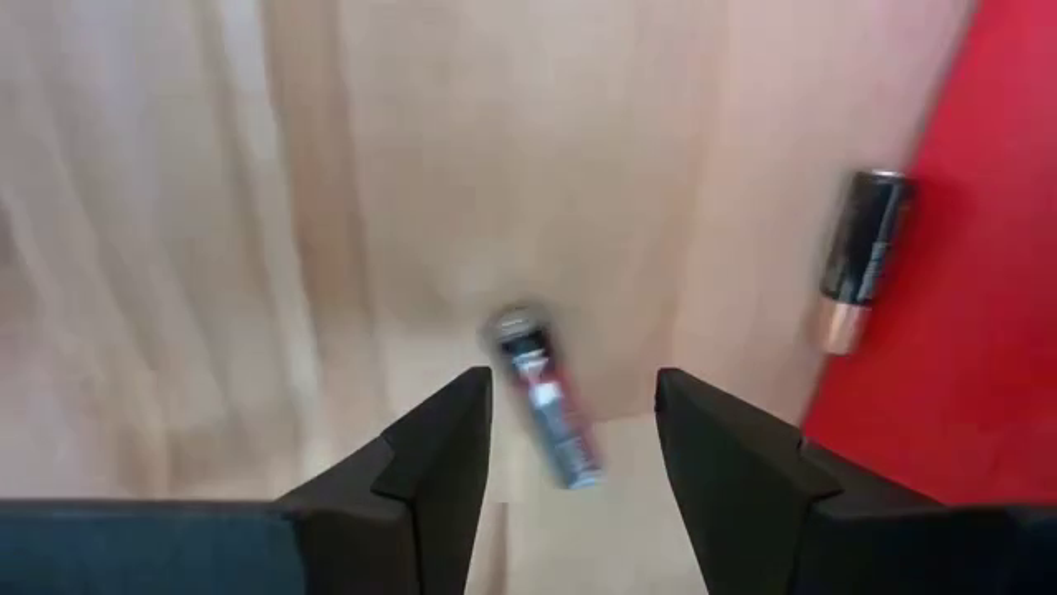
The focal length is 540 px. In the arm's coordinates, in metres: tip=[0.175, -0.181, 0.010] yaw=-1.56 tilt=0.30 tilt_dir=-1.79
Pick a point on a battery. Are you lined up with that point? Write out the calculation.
Battery: at (519, 328)
Going straight down, the gripper lands at: (531, 321)
Offset right in the picture ≈ -0.003 m
Offset up in the picture ≈ -0.002 m
Picture right, in the arm's axes = (cos(yaw), sin(yaw)) = (cos(-1.56), sin(-1.56)) = (0.011, -1.000)
Picture up, in the arm's axes = (-sin(yaw), cos(yaw)) = (1.000, 0.011)
Move = offset right × picture right + offset up × picture up = -0.003 × (0.011, -1.000) + (-0.002) × (1.000, 0.011) = (-0.002, 0.003) m
Target = tip + move = (0.175, -0.181) + (-0.002, 0.003) = (0.173, -0.178) m
Length of the move = √((-0.002)² + 0.003²) = 0.004 m
Lined up (within 0.02 m)? 0.004 < 0.02, so yes
